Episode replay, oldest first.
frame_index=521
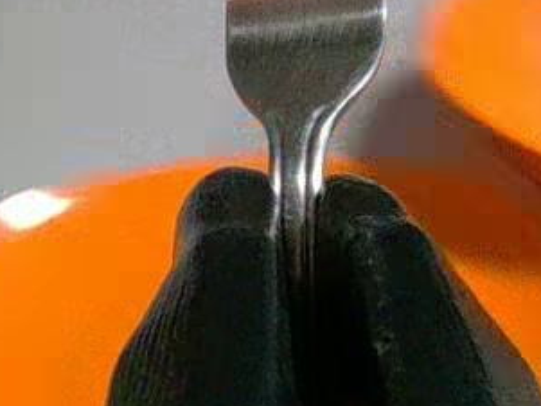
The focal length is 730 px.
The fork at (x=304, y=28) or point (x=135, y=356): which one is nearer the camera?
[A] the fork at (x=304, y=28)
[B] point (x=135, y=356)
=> B
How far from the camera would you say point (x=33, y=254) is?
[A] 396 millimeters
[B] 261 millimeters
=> B
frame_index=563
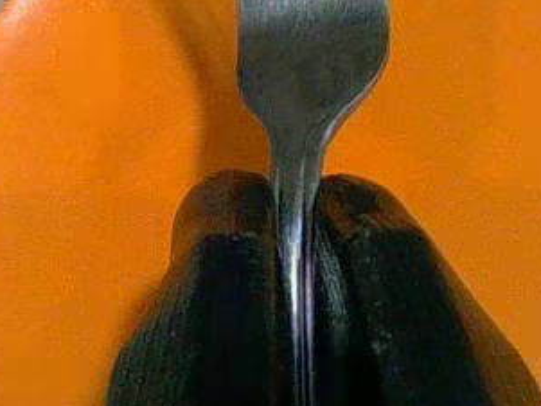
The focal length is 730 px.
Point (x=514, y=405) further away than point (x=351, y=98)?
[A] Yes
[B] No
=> B
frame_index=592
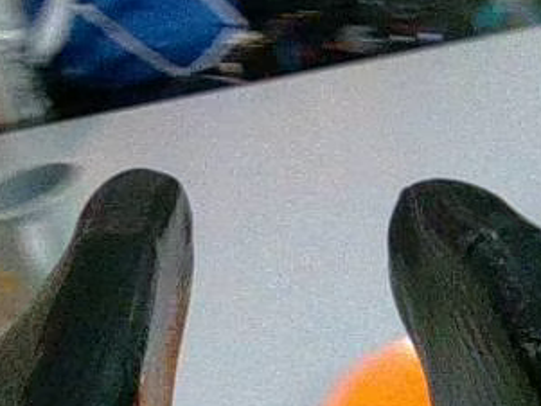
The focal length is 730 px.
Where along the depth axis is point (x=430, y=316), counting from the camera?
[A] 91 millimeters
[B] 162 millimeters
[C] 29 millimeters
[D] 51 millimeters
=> A
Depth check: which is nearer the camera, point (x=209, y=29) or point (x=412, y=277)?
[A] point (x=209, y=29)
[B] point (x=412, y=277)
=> B
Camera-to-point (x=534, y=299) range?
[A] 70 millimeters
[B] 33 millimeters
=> A
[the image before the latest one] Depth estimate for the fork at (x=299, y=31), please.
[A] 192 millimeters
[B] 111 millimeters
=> B
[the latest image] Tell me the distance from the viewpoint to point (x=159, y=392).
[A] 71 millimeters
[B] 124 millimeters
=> A
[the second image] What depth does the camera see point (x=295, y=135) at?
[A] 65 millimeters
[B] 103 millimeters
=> B
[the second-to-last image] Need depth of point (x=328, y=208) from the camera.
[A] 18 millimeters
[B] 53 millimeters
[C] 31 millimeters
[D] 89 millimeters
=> D
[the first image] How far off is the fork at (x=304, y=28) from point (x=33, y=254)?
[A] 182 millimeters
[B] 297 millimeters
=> A
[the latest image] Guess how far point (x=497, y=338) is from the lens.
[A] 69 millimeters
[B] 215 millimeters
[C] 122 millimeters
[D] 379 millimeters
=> A
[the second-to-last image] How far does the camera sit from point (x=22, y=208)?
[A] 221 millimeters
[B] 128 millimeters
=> B
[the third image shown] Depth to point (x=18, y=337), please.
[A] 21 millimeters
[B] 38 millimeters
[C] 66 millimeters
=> C
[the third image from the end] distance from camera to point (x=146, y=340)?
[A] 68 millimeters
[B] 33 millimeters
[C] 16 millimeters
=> A
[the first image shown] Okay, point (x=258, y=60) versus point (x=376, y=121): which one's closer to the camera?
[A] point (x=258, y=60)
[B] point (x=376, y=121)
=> A
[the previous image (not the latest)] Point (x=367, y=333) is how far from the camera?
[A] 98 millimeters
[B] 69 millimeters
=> B
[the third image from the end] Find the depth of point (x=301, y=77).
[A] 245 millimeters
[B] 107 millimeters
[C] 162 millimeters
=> B
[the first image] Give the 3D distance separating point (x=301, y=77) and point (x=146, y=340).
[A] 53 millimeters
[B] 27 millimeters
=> A
